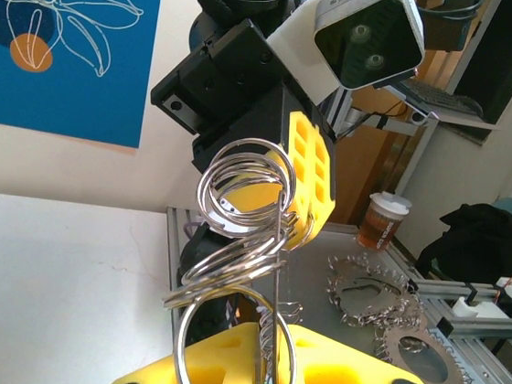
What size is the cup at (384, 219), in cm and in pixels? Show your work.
Actual size ≈ 14.0 cm
Edge pixels: (374, 249), (393, 194)
Size in the image = √((393 - 374)² + (249 - 194)²) = 58 px
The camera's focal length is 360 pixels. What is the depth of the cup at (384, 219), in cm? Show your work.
Distance = focal length · actual size / size in the image = 360 · 14.0 / 58 = 86.9 cm
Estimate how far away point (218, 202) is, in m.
0.151
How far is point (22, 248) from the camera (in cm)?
56.3
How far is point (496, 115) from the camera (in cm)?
223.3
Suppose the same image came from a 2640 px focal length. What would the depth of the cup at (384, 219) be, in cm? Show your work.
Distance = focal length · actual size / size in the image = 2640 · 14.0 / 58 = 637.2 cm
